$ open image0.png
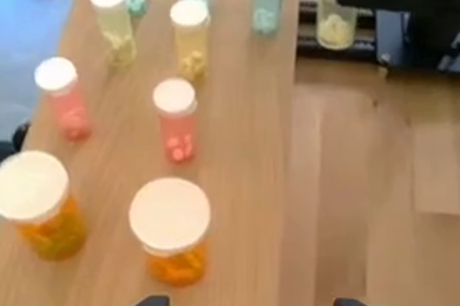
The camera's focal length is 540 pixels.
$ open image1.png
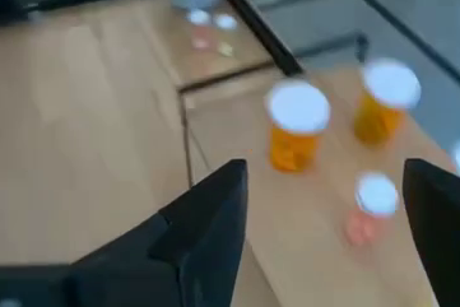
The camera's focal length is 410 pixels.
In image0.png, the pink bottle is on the left.
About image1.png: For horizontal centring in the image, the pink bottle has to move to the left.
